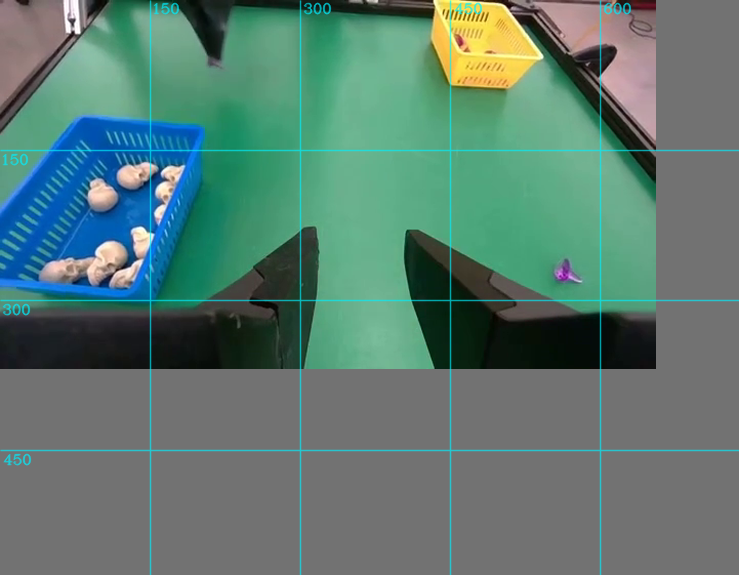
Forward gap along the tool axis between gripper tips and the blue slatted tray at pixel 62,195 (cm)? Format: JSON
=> {"result_cm": 15.0}
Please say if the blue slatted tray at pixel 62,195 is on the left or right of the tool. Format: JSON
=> {"result": "left"}
